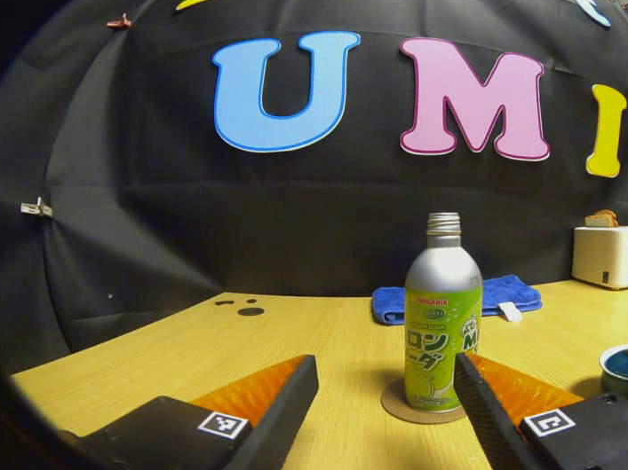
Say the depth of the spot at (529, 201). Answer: 48.6 cm
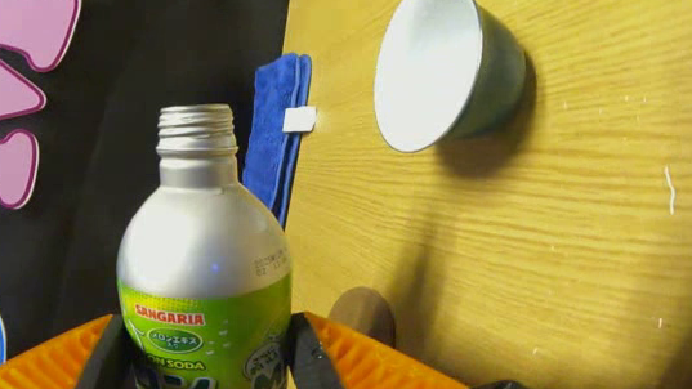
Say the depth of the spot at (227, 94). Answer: 55.7 cm
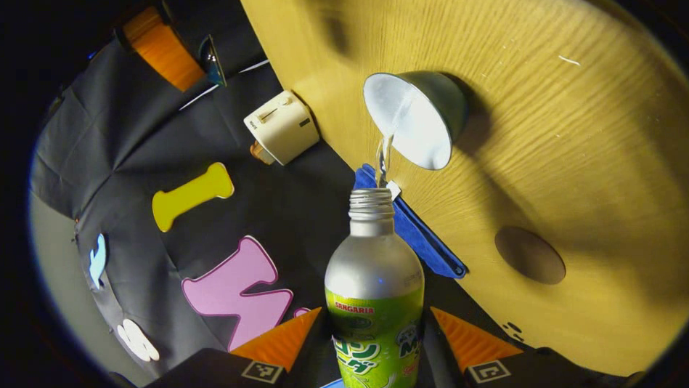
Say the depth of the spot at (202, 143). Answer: 56.8 cm
